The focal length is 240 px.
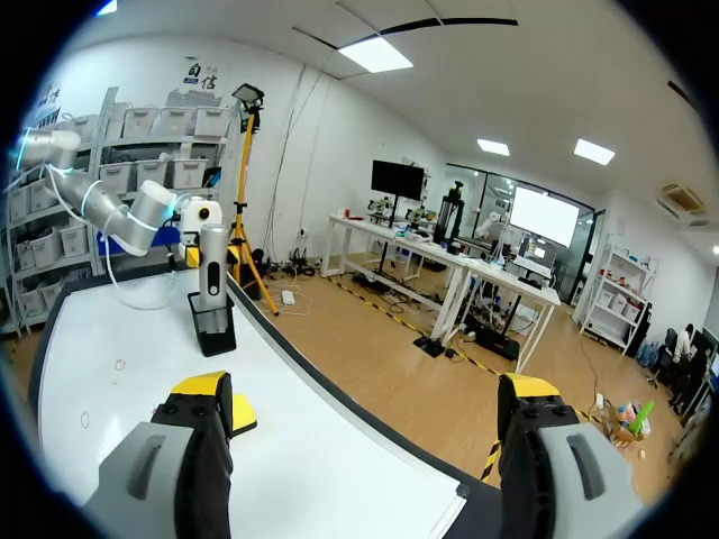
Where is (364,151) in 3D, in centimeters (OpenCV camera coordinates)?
(-1.0, -190.7, 330.0)

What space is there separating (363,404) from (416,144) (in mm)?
4588

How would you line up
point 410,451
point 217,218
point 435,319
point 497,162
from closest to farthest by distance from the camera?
1. point 410,451
2. point 217,218
3. point 435,319
4. point 497,162

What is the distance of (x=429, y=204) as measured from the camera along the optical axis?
5232mm

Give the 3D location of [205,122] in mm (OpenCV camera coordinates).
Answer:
(-1191, -1130, 1184)

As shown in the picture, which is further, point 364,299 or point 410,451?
point 364,299

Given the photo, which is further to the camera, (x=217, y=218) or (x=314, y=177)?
(x=314, y=177)

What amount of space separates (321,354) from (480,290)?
196.4 cm

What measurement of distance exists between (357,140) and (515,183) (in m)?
3.81

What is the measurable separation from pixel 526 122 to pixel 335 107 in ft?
8.82

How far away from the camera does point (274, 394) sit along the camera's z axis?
0.32 metres

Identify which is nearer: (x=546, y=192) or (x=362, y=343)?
(x=362, y=343)

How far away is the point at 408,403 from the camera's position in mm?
1251

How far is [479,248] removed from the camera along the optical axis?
260.3 cm

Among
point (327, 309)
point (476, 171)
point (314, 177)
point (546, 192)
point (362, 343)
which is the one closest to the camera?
point (362, 343)

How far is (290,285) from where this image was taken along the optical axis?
7.898 ft

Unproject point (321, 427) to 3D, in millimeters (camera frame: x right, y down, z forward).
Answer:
(-62, 217, 283)

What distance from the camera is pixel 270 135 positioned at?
7.163 ft

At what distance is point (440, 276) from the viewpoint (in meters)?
3.86

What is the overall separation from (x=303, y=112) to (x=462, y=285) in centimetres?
264.2

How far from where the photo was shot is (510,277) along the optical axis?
1.58 meters

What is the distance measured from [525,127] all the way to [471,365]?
3304 mm

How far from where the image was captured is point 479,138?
3.54 meters
